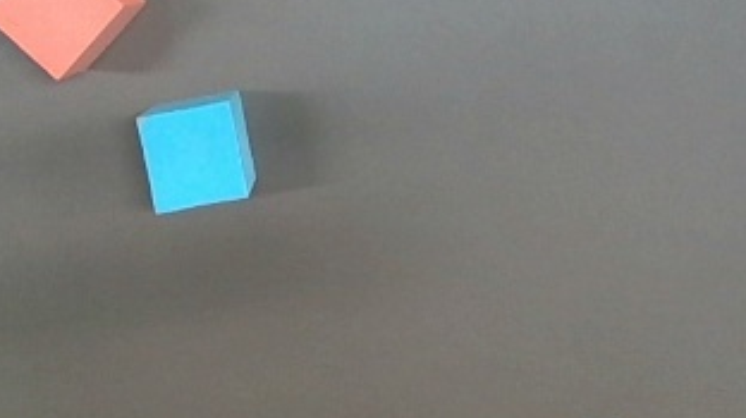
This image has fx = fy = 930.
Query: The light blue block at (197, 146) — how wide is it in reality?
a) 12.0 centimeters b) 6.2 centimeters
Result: b
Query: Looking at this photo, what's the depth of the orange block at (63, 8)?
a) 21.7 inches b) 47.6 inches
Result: a
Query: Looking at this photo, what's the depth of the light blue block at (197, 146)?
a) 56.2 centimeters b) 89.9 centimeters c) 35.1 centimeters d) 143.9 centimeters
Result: a
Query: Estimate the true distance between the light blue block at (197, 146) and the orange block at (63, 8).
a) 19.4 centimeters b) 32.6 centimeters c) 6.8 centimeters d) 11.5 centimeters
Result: d
